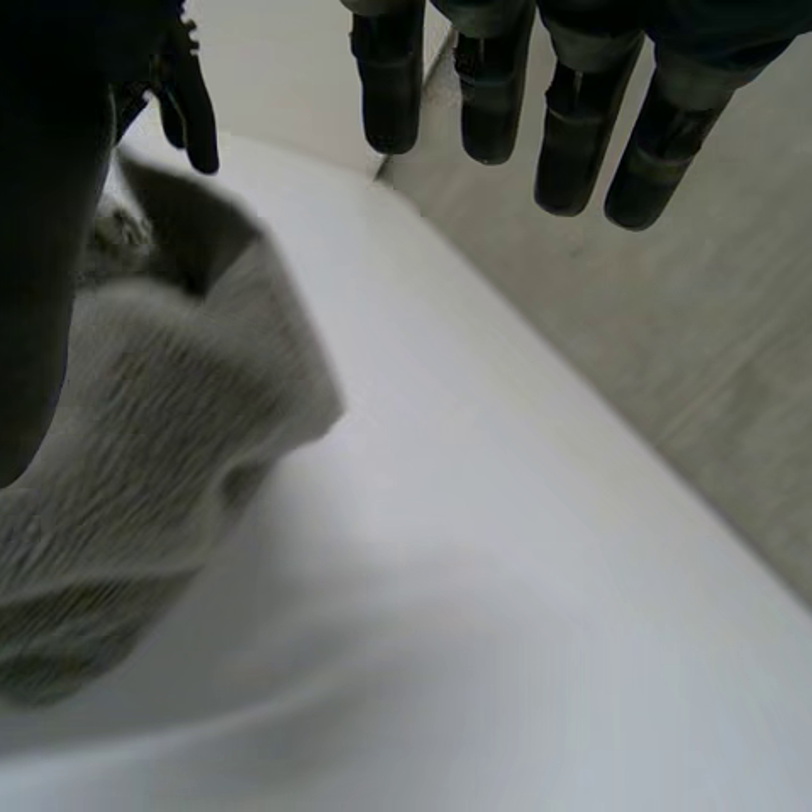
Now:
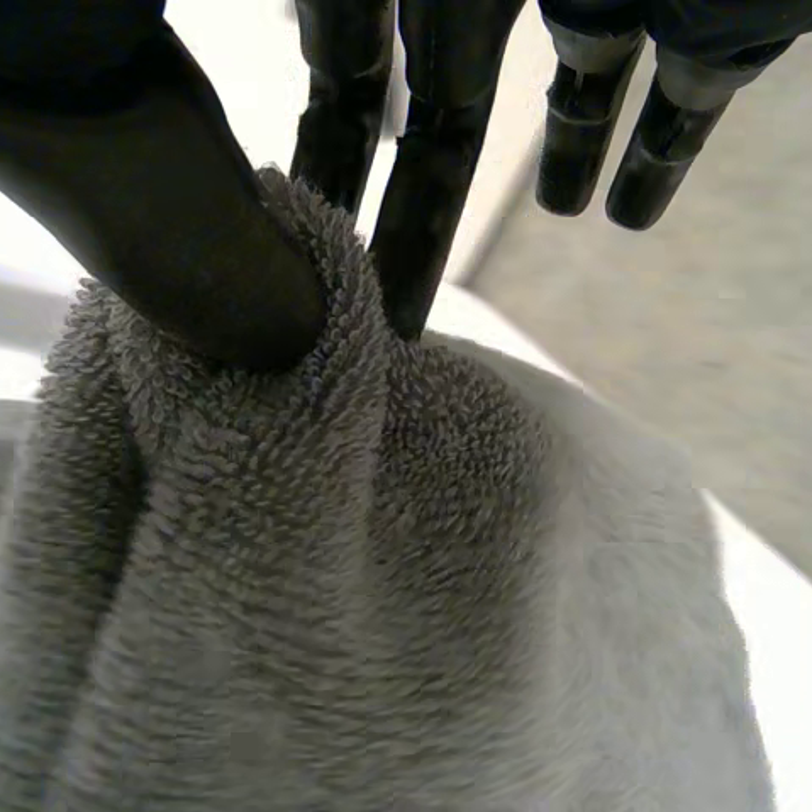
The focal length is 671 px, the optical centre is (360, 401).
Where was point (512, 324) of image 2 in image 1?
[420, 215]
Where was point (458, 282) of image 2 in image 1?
[374, 174]
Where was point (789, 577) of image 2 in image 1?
[617, 430]
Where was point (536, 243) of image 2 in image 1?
[443, 137]
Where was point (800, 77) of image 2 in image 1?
out of view
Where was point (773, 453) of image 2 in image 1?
[619, 329]
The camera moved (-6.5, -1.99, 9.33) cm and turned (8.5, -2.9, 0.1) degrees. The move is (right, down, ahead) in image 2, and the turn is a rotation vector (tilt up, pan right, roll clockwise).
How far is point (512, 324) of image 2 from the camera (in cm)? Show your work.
Same point in image 1: (420, 215)
Lens distortion: small
Without the rotation = (420, 215) rotated by (-8.5, 2.9, -0.1) degrees = (452, 318)
Disparity in x = 452 − 512 = -60 px
Pixels from centre = 452 − 360 = 92 px
Depth = (focal length × move right − pixels from centre × move ahead) ÷ disparity = (671 × (-6.5) − 92 × 9.33) ÷ (-60) = (-4361.5 − 858.36) ÷ (-60) = -5219.86 ÷ (-60) = 87.0 cm
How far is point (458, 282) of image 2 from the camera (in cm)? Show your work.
Same point in image 1: (374, 174)
Lens distortion: small
Without the rotation = (374, 174) rotated by (-8.5, 2.9, -0.1) degrees = (407, 280)
Disparity in x = 407 − 458 = -51 px
Pixels from centre = 407 − 360 = 47 px
Depth = (focal length × move right − pixels from centre × move ahead) ÷ disparity = (671 × (-6.5) − 47 × 9.33) ÷ (-51) = (-4361.5 − 438.51) ÷ (-51) = -4800.01 ÷ (-51) = 94.1 cm
